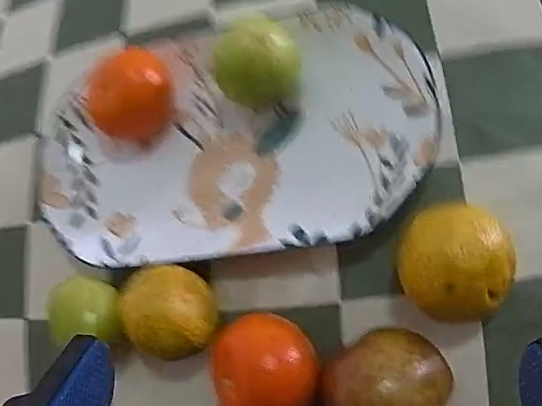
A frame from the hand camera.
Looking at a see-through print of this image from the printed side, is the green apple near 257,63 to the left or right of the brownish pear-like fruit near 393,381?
Left.

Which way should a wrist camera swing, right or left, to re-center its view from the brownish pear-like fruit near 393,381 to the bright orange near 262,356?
Left.

